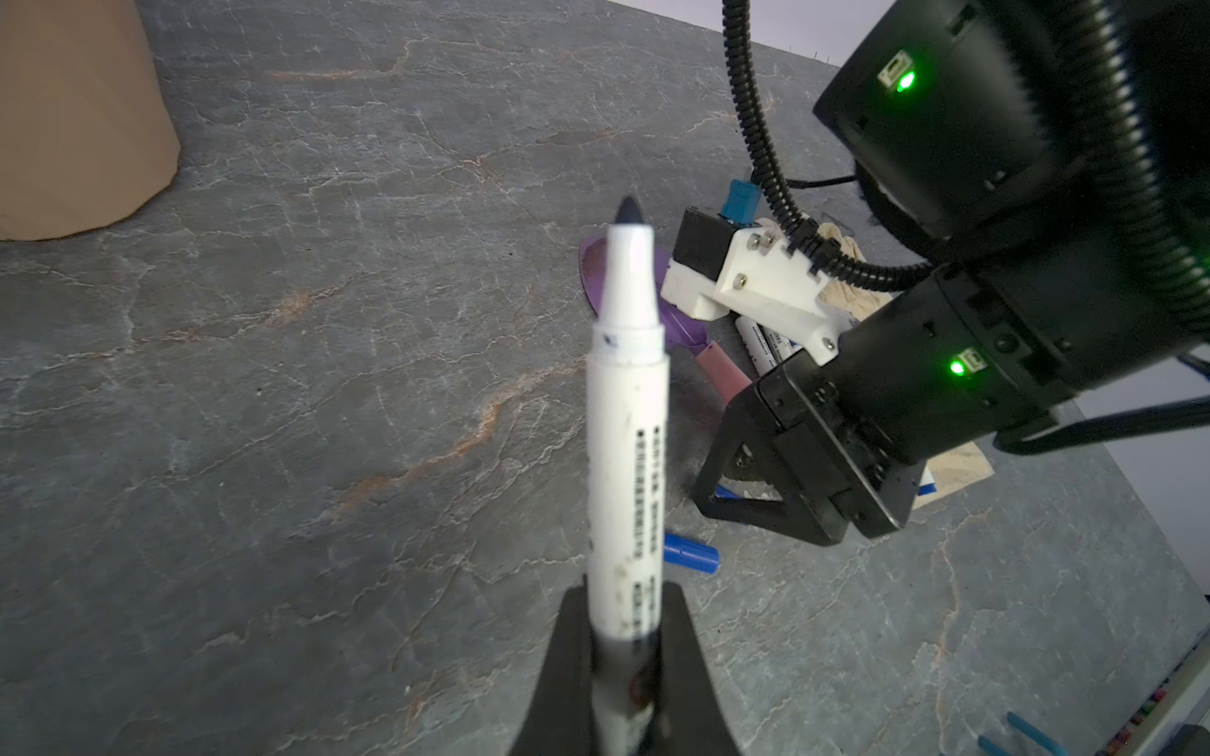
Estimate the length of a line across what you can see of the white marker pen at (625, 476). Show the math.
Physical size ≈ 1.2 cm
Endpoints: (588, 476), (663, 476)
Size in the image = 663 − 588 = 75 px
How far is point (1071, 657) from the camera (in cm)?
29.9
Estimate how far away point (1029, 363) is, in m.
0.129
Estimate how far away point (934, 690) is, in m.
0.252
